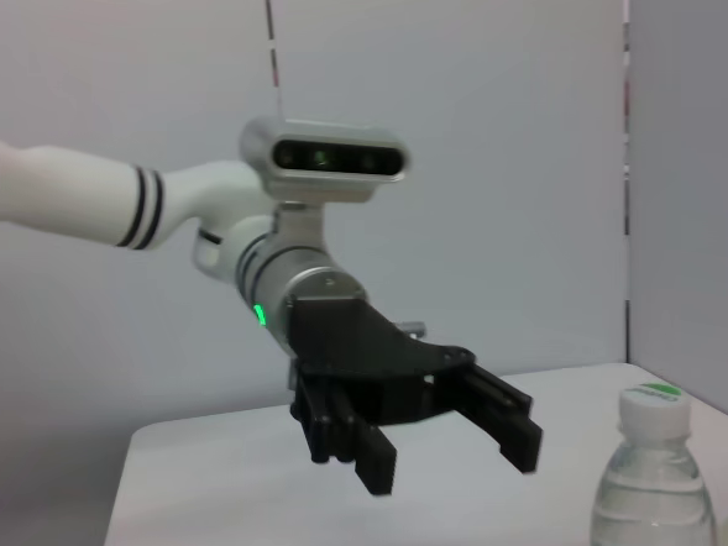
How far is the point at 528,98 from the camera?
0.871m

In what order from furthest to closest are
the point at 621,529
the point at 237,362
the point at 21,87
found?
the point at 237,362
the point at 21,87
the point at 621,529

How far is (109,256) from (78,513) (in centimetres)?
30.4

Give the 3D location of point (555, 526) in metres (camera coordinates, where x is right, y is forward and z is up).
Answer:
(0.149, 0.587, -0.198)

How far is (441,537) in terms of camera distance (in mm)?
582

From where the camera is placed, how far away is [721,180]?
747 millimetres

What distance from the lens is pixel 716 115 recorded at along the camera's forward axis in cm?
74.3

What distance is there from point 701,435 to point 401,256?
370 millimetres

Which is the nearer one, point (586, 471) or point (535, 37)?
point (586, 471)

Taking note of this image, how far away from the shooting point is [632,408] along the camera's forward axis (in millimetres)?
357

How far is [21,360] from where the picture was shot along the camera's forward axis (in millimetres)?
832

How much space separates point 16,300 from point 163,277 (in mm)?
154

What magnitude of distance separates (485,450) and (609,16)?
0.516 meters

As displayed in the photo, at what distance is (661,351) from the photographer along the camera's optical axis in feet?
2.883

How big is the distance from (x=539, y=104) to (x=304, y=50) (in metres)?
0.279

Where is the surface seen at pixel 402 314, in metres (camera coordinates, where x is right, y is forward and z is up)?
(0.046, 0.904, -0.050)

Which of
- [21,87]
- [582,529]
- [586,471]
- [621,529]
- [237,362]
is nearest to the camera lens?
[621,529]

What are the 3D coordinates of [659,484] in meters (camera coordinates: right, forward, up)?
(0.141, 0.360, -0.101)

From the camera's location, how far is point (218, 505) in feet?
2.144

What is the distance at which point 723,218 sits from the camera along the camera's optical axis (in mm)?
749

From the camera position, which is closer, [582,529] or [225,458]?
[582,529]

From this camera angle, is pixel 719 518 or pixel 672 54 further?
pixel 672 54

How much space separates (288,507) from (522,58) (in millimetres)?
554
